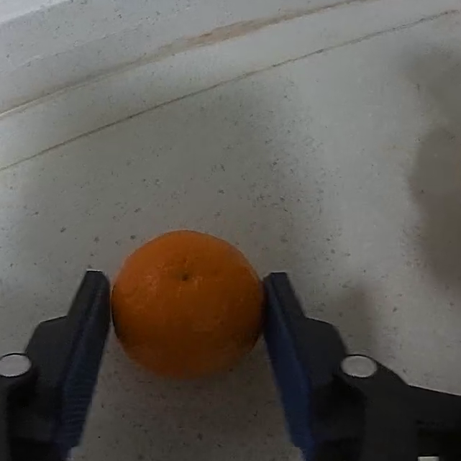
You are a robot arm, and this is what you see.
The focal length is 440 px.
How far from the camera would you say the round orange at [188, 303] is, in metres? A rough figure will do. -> That's 0.10 metres.
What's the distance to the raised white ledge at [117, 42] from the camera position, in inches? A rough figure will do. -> I'd say 7 inches.
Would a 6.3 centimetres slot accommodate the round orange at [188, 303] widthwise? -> yes
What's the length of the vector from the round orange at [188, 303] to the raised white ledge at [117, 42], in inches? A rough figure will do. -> Around 5 inches.
